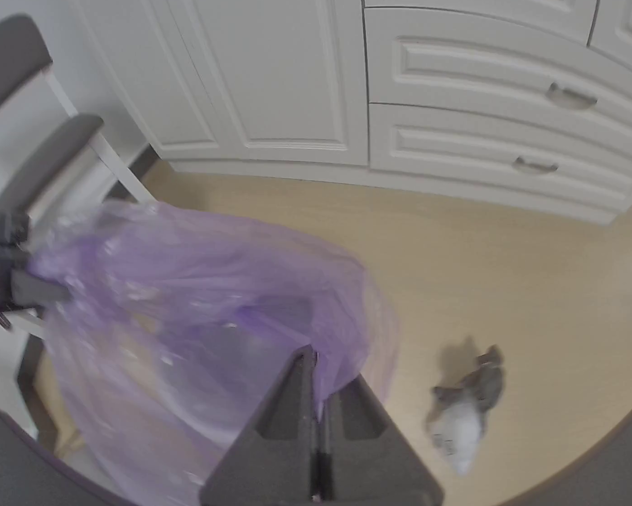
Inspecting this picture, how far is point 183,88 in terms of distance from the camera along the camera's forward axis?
0.474 metres

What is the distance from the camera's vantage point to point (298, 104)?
1.514 ft

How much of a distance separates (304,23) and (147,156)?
3.201ft

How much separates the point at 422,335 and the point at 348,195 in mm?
405

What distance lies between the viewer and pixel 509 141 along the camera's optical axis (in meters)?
0.369

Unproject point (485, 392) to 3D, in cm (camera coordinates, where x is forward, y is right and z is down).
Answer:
(26.5, 23.6, 20.2)

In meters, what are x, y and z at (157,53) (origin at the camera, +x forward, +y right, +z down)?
(0.384, -0.396, -0.480)

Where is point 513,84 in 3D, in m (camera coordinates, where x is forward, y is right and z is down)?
(0.271, 0.352, -0.284)

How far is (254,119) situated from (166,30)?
12.32 inches

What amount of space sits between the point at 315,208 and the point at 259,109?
295 mm

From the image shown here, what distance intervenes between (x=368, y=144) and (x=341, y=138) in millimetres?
67

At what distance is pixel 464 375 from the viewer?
379 millimetres

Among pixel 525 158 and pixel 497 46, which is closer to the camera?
pixel 497 46

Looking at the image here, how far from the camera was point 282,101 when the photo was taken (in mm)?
462

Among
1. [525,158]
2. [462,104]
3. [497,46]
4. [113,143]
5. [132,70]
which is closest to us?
[497,46]

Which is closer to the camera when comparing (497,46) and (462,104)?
(497,46)

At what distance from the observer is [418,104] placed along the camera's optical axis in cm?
38.1

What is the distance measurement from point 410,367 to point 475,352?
0.136 m

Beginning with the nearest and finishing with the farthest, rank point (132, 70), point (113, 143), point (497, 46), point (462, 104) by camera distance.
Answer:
point (497, 46)
point (462, 104)
point (132, 70)
point (113, 143)

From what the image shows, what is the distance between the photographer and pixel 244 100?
48.2 cm

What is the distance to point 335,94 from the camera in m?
0.417

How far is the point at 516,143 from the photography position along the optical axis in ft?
1.207

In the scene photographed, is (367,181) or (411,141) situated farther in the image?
(367,181)
